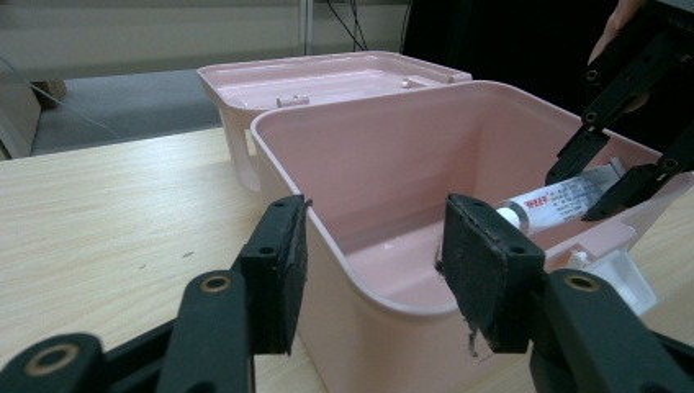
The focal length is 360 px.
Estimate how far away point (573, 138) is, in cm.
21.0
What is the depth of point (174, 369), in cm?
4.9
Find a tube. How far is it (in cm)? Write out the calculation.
Position in the image: (545, 208)
Edges: (558, 183), (571, 219)
Size in the image = sqrt((571 - 558)**2 + (219 - 183)**2) = 38 px
Physical size ~ 2.1 cm
Distance from the camera = focal length * physical size / size in the image = 360 * 2.1 / 38 = 19.9 cm
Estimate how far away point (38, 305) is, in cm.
23.8
